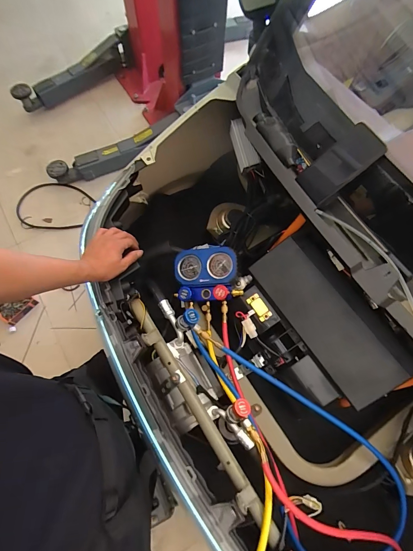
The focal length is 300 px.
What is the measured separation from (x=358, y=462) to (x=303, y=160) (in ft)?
2.098

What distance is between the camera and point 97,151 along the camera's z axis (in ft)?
5.479

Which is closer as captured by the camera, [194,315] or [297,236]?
[194,315]

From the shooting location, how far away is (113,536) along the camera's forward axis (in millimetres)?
346

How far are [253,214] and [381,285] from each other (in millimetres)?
367

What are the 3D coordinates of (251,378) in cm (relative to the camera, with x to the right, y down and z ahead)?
(10.4, 23.8, 69.8)

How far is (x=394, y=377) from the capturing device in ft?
1.893

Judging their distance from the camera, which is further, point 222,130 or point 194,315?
point 222,130

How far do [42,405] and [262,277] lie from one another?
0.492m

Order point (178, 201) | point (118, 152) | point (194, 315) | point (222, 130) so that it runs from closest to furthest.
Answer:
1. point (194, 315)
2. point (222, 130)
3. point (178, 201)
4. point (118, 152)

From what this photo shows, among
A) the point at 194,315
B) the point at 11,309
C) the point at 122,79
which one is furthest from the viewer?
the point at 122,79

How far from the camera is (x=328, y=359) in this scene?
62.6 cm

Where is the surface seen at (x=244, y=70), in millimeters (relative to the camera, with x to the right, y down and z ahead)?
(92, -497, 732)

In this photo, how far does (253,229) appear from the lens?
0.803 metres

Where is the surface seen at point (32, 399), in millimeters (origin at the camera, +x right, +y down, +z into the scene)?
(-185, 132, 321)

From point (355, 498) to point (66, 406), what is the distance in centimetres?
68.5

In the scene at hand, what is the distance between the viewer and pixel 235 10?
7.001 feet

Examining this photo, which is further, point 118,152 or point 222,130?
point 118,152

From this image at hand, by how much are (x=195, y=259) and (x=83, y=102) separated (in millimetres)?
1641

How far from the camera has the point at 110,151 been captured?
1695mm

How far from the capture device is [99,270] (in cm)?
61.1

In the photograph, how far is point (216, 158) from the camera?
1.025 m

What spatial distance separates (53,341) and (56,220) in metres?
0.637
